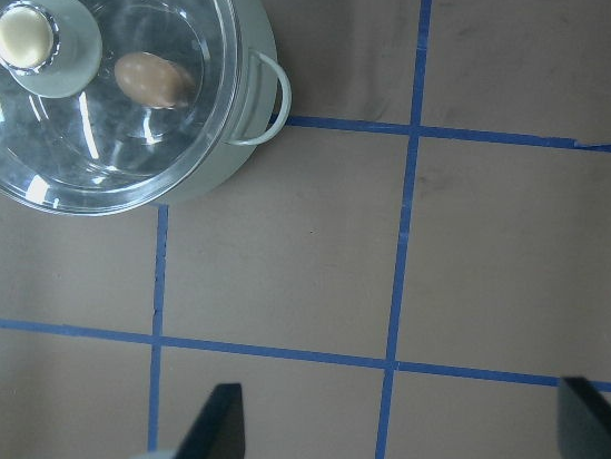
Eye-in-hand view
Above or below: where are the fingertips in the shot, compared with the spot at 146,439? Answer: In the shot, the fingertips are above the spot at 146,439.
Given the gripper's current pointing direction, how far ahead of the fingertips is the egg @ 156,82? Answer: That'd be 271 millimeters.
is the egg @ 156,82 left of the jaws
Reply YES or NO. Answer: YES
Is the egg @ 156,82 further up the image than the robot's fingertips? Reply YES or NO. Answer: YES.
